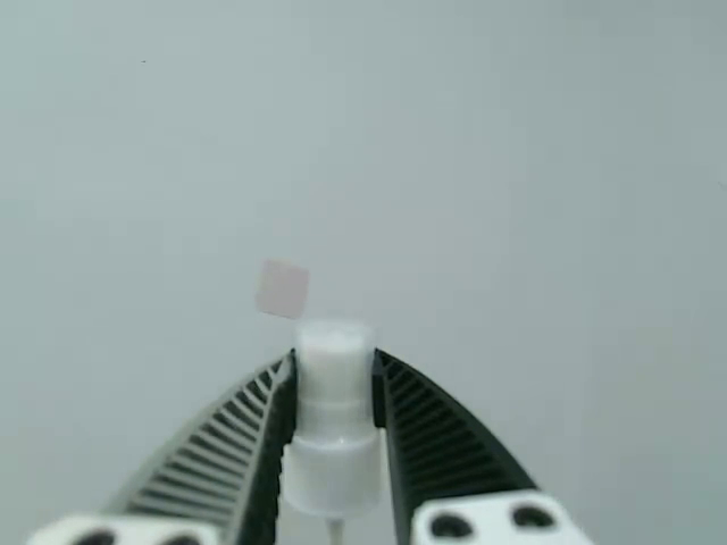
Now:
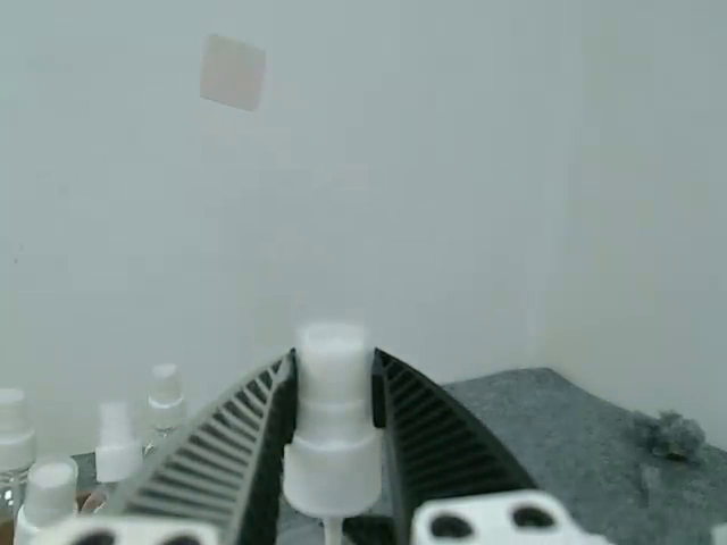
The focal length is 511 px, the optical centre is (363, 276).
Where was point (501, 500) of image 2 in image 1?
on the gripper
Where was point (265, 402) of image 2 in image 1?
on the gripper
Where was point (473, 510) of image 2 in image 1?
on the gripper
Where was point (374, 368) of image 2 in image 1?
on the gripper
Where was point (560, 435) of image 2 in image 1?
out of view
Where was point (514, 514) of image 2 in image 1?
on the gripper
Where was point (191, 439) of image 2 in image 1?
on the gripper
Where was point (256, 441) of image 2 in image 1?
on the gripper
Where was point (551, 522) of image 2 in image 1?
on the gripper
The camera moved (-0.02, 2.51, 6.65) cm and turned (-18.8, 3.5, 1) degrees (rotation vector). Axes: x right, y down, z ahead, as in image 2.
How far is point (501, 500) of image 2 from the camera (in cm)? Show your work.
Match in image 1: it moves with the camera, so can't triangulate
Depth by eye ≈ 7.4 cm
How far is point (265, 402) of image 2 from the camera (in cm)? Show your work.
Match in image 1: it moves with the camera, so can't triangulate
Depth by eye ≈ 10.7 cm
